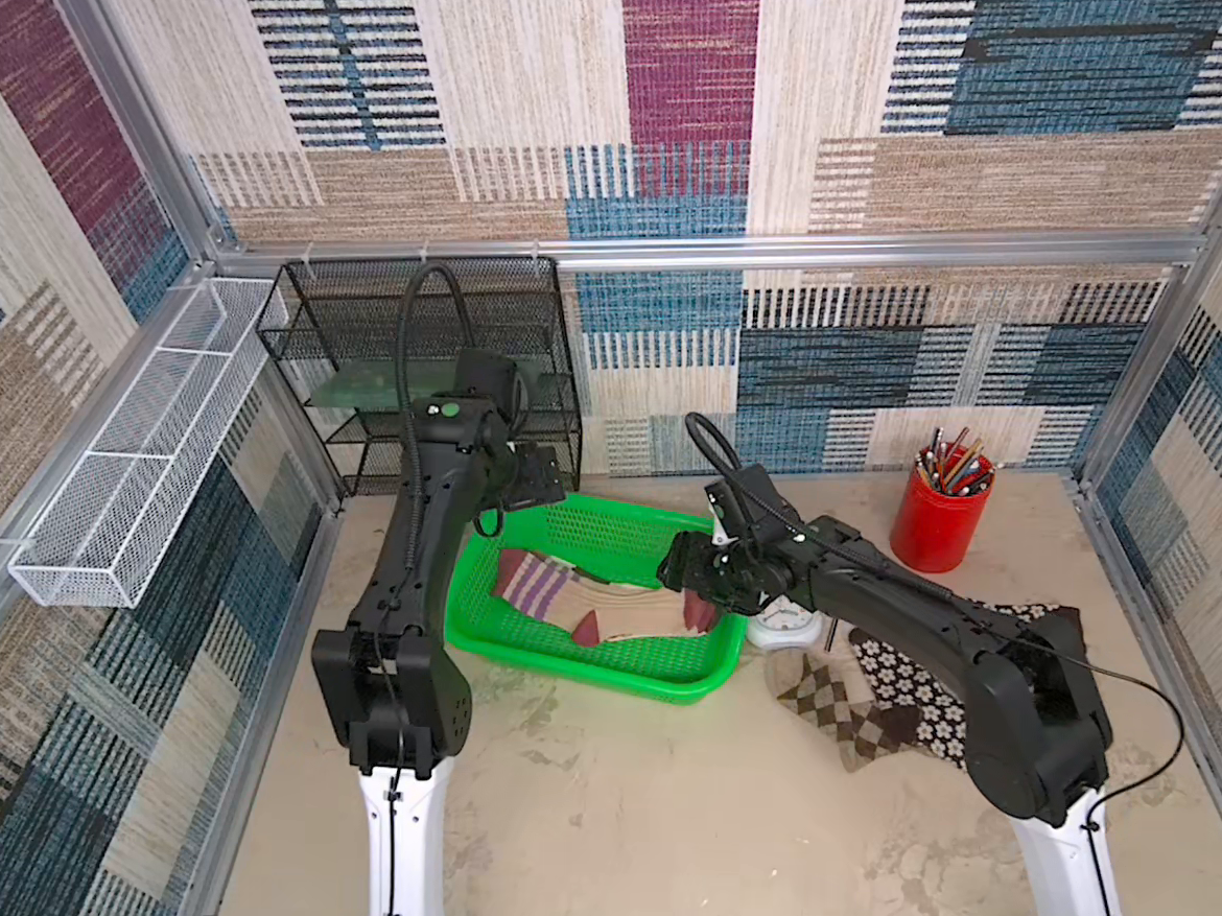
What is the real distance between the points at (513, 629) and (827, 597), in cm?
51.5
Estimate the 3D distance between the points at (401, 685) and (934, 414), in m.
0.91
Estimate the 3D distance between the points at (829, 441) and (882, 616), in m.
0.63
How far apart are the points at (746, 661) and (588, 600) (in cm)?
22.2
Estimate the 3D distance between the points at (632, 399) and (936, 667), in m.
0.69
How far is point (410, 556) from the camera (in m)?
0.61
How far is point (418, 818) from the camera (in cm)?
62.9
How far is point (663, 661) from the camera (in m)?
1.03
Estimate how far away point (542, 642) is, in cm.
103.7
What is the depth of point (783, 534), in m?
0.76
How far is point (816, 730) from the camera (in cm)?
94.7
